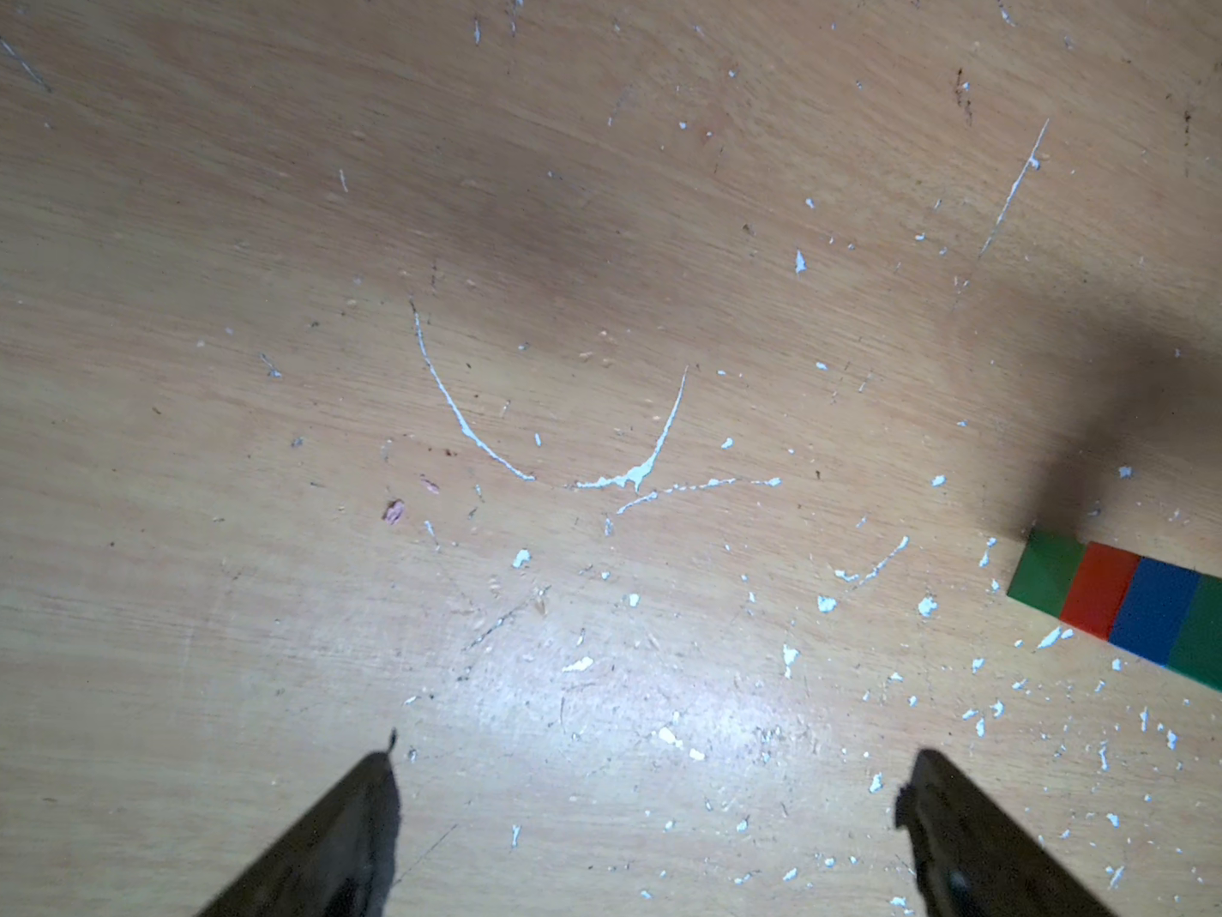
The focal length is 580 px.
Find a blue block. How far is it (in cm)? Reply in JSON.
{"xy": [1154, 608], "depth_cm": 19.7}
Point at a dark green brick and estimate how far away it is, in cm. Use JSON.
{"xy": [1051, 558], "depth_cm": 25.4}
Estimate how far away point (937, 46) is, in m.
0.23
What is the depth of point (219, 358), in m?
0.18
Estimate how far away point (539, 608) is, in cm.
21.9
